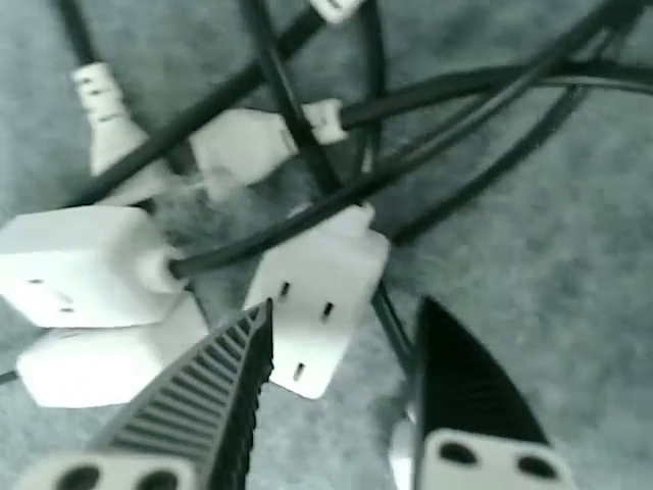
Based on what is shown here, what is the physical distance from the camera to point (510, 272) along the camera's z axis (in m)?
0.123

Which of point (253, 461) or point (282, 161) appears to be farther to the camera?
point (253, 461)

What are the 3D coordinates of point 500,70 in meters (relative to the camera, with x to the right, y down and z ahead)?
(0.040, -0.040, 0.105)

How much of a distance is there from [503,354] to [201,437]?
0.291 ft

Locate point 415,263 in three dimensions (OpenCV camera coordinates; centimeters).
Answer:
(2.5, 0.5, 12.6)

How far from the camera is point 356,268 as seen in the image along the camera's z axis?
119 millimetres

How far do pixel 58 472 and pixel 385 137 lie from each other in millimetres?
95

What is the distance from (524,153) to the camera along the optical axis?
4.42 inches

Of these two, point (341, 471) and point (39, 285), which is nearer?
point (39, 285)

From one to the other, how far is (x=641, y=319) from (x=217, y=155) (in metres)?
0.121

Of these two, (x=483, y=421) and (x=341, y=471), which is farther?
(x=341, y=471)

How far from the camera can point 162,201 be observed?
133 millimetres

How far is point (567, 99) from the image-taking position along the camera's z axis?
0.350 feet

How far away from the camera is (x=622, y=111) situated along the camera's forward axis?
0.347 ft

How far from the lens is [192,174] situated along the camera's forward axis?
0.129 metres

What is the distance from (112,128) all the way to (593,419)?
16.0 cm

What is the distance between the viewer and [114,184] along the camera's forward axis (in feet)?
0.437

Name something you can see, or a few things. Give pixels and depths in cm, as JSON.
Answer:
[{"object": "white socket block", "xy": [312, 306], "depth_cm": 12.5}]
